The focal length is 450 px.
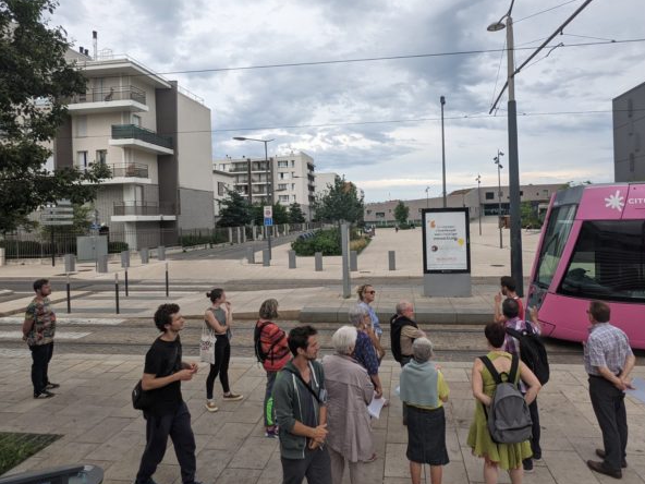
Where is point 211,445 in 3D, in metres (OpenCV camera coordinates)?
(-1.18, 2.18, 5.03)

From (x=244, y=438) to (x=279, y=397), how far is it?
7.57 ft

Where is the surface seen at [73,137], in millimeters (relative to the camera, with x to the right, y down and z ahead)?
(-20163, -8527, 37094)

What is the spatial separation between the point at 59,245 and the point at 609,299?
32.6 meters

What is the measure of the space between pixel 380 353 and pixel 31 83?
481 cm

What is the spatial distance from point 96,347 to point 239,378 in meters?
4.13

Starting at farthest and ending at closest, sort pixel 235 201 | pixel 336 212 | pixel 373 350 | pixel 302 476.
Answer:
pixel 235 201
pixel 336 212
pixel 373 350
pixel 302 476

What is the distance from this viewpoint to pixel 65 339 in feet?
33.6

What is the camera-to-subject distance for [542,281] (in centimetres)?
839

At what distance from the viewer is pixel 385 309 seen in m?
11.3

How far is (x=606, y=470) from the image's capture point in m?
4.10

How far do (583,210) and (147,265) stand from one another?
24.8 meters

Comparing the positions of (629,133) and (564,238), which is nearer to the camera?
(564,238)

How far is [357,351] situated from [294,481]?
67.3 inches

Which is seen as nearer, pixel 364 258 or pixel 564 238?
pixel 564 238

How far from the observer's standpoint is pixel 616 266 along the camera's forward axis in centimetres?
735

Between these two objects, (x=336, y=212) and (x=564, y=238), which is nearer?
(x=564, y=238)

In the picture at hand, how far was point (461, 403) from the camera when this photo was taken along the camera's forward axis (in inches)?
229

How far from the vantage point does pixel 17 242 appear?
101 ft

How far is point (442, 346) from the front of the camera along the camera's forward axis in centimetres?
872

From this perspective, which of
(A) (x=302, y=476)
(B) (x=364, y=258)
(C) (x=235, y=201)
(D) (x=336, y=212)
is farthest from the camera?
(C) (x=235, y=201)

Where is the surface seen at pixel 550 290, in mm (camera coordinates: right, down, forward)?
(4194, 884, 8026)

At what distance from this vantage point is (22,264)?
96.9 ft
